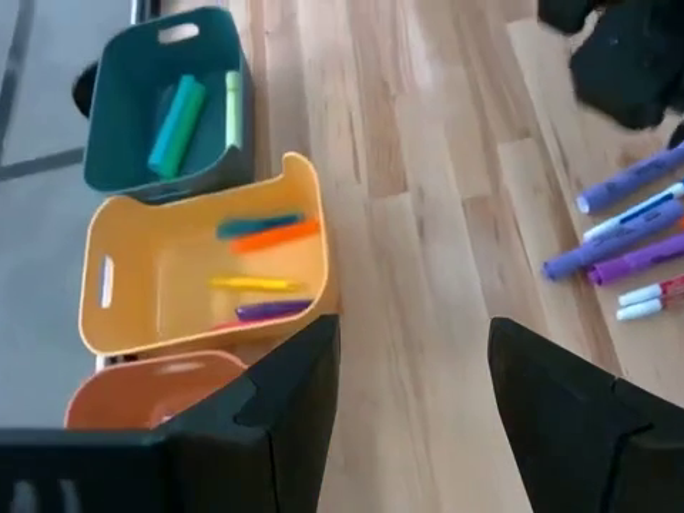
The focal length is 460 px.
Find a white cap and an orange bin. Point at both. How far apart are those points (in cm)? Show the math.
White cap: pixel (644, 308), depth ≈ 35.3 cm
Orange bin: pixel (154, 311), depth ≈ 43.0 cm
Gap in the image plane ≈ 41.5 cm
Depth gap = 43.0 - 35.3 = 7.7 cm
Distance = sqrt(gap in the image plane^2 + depth gap^2) = sqrt(41.5^2 + 7.7^2) = 42.2 cm
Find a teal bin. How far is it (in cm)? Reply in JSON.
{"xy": [147, 59], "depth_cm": 50.3}
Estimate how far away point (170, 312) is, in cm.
43.1
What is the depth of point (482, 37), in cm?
48.8
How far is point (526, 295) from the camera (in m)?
0.380
